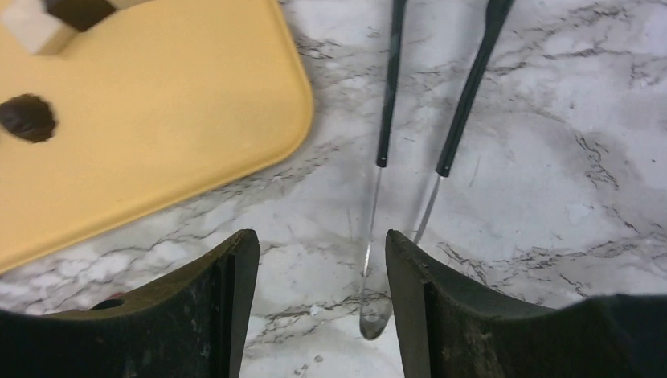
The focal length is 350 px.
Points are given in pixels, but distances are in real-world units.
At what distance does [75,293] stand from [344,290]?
0.627 feet

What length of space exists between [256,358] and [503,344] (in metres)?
0.232

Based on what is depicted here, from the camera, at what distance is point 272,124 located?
213 millimetres

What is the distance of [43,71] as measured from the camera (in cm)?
21.7

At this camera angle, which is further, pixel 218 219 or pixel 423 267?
pixel 218 219

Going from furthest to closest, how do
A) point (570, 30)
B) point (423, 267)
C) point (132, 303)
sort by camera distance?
point (570, 30) → point (423, 267) → point (132, 303)

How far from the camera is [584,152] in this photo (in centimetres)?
20.8

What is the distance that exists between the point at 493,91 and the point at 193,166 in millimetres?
189

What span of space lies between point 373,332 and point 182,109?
190mm

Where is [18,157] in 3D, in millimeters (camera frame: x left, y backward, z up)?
(209, -228, 21)

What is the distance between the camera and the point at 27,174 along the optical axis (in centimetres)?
22.9

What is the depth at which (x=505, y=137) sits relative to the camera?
210 millimetres

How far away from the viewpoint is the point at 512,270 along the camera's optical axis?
0.729 feet

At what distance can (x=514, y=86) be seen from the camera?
0.672ft

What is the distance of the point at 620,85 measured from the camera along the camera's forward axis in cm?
20.1

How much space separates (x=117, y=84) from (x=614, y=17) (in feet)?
0.969

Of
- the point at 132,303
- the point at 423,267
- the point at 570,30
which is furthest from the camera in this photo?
the point at 570,30

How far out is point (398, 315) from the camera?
112mm

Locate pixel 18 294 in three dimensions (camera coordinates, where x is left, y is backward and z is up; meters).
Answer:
(0.226, -0.247, -0.076)

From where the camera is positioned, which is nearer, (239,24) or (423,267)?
(423,267)

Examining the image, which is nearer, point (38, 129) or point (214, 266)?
point (214, 266)

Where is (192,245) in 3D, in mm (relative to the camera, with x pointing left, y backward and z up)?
(95, -233, -38)

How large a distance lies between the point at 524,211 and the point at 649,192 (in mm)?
75
